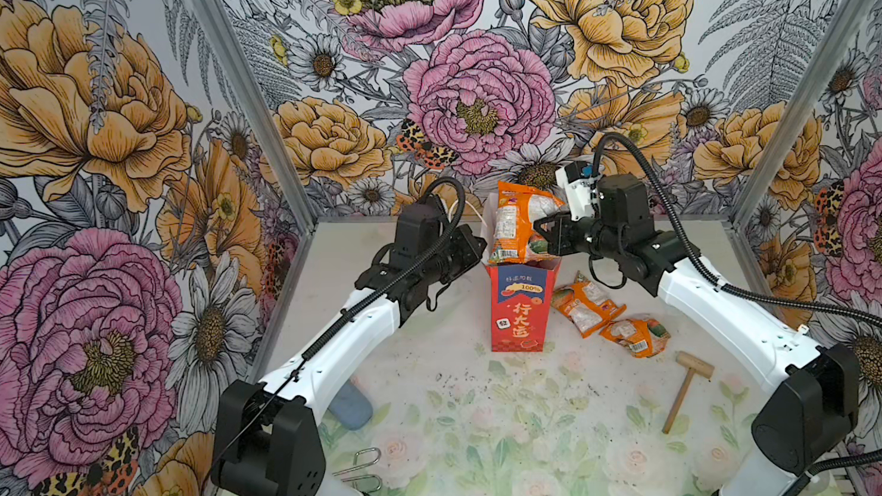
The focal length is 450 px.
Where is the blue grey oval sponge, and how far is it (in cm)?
(355, 411), 87.9 cm
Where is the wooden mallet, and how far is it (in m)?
(695, 365), 0.942 m
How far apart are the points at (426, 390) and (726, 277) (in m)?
0.78
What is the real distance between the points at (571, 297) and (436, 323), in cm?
31.1
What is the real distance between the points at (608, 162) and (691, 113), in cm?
21.5
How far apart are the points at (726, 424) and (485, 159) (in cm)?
78.8
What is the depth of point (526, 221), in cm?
81.2
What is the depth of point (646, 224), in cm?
63.2
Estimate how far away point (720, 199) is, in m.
1.25
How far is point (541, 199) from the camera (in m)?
0.80
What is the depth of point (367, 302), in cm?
55.0
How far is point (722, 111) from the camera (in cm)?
103.4
